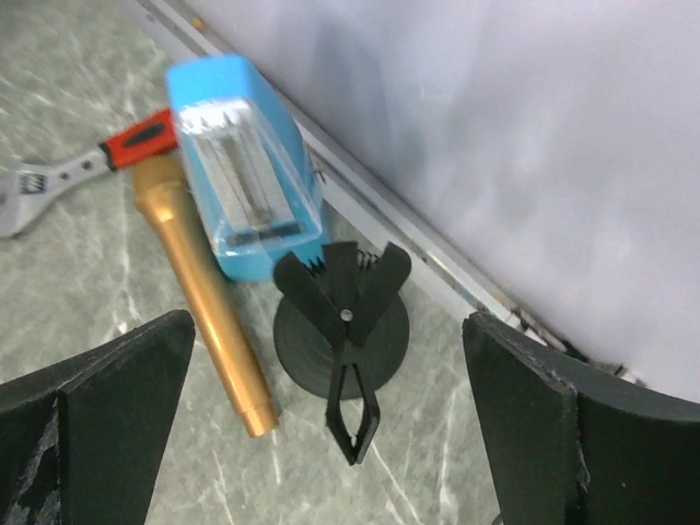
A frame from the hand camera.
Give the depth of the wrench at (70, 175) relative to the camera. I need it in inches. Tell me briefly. The wrench at (70, 175) is at a depth of 15.9 in.
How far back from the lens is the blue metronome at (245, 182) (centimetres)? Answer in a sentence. The blue metronome at (245, 182) appears at a camera distance of 27.2 cm.
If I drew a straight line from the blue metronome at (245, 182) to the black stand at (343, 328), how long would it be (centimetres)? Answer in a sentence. The blue metronome at (245, 182) and the black stand at (343, 328) sit about 13.6 cm from each other.
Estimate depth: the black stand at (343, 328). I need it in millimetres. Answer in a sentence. The estimated depth of the black stand at (343, 328) from the camera is 171 mm.
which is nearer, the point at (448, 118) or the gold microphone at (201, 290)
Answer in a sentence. Between the point at (448, 118) and the gold microphone at (201, 290), the one closer to the camera is the point at (448, 118).
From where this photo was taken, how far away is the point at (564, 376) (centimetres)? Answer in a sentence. The camera sees the point at (564, 376) at a depth of 8.9 cm.
